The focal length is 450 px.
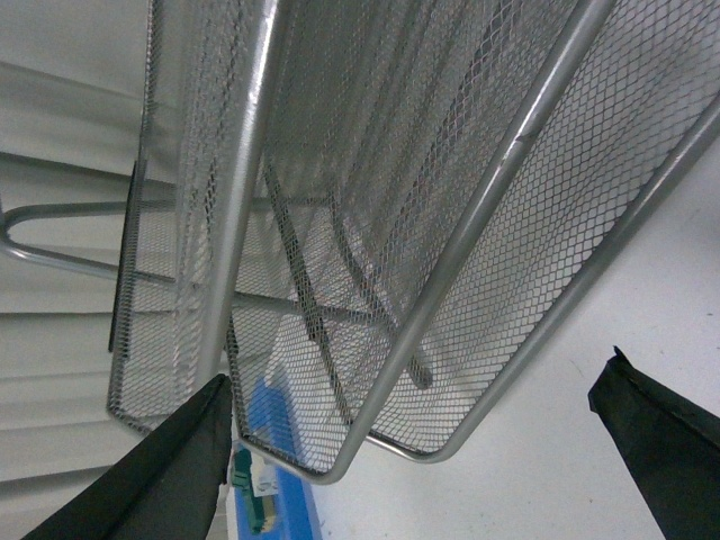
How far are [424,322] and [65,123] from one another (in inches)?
16.03

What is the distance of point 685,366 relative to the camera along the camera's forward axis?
6.25 inches

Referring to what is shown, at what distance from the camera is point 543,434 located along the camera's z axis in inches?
8.30

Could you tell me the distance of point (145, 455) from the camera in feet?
0.243

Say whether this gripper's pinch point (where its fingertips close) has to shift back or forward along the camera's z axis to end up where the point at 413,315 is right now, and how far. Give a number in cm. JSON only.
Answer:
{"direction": "forward", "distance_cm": 5.0}

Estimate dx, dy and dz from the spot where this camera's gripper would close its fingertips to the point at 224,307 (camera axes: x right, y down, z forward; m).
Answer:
(-0.056, -0.011, 0.059)

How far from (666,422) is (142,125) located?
0.452 m

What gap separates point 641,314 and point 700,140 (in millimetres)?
65

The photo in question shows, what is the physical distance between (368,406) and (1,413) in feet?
2.068

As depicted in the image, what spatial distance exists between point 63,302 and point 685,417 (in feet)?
1.897

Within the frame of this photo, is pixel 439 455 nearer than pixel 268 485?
Yes

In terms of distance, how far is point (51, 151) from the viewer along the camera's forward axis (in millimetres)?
405

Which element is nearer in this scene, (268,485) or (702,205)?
(702,205)

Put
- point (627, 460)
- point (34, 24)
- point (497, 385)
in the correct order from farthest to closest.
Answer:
point (34, 24)
point (497, 385)
point (627, 460)

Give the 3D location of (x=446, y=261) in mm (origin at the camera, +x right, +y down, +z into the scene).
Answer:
(26, -4, 138)

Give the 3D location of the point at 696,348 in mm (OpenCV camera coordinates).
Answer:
(118, 26, 156)

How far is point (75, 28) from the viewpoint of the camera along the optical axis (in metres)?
0.363

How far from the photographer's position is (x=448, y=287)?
0.470ft

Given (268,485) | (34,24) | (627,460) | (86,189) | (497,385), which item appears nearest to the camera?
(627,460)

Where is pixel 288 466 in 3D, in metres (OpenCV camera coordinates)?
(-0.035, 0.092, 0.216)

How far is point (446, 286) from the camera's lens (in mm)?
142

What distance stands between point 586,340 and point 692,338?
0.039 meters

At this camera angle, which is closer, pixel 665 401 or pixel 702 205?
pixel 665 401

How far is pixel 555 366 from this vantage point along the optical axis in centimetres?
20.4

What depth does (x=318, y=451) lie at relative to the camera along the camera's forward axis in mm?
213

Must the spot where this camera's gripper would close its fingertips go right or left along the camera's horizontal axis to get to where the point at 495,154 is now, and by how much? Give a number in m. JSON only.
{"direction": "right", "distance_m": 0.029}

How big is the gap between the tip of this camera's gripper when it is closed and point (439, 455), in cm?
16.5
